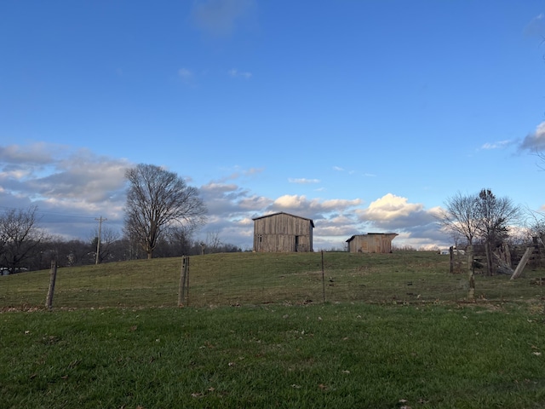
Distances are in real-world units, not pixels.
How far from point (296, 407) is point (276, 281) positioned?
19893 millimetres

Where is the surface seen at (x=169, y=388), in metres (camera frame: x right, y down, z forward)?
(-1.30, 2.32, 4.93)

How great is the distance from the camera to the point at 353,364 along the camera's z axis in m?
6.01

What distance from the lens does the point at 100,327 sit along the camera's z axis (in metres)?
8.07

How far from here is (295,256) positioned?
149 feet

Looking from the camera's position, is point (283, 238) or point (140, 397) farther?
point (283, 238)

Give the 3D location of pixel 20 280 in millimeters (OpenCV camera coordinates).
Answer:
(-23516, 7123, 36438)

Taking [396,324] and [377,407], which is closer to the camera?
[377,407]

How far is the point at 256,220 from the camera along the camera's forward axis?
60344 millimetres

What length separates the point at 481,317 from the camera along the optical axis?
916 centimetres

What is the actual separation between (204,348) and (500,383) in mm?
4509

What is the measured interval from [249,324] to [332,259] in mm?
33333

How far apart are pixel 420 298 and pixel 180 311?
318 inches

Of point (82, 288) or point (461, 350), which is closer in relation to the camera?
point (461, 350)

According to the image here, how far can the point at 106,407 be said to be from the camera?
443 centimetres

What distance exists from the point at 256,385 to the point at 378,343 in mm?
2913

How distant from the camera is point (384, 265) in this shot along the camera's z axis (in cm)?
3366

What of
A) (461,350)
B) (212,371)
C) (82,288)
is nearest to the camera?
(212,371)

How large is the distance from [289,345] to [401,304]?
578 centimetres

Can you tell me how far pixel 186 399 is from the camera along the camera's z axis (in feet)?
15.1

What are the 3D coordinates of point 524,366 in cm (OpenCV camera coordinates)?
(381, 245, 588)

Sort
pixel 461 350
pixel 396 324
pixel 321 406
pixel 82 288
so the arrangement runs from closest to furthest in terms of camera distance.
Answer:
pixel 321 406 → pixel 461 350 → pixel 396 324 → pixel 82 288

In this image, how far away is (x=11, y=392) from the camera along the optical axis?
4.84 m
